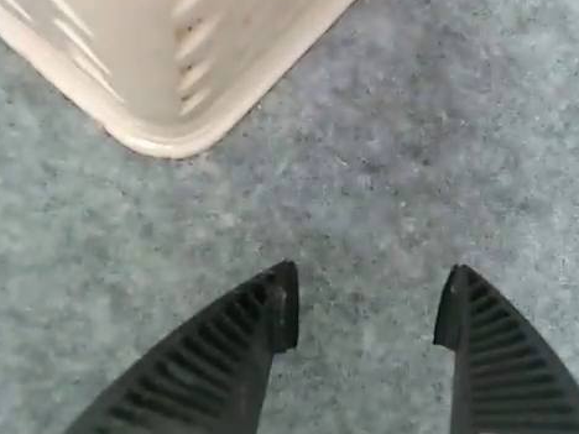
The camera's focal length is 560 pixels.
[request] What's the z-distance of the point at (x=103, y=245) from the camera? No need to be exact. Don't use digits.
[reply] fourteen centimetres
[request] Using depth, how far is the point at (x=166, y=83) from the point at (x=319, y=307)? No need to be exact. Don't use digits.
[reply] seven centimetres
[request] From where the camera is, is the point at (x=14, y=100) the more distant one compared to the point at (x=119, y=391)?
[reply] yes
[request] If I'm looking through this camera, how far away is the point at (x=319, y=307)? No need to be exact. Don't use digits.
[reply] fifteen centimetres
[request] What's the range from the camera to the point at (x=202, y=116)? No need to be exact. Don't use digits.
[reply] fourteen centimetres
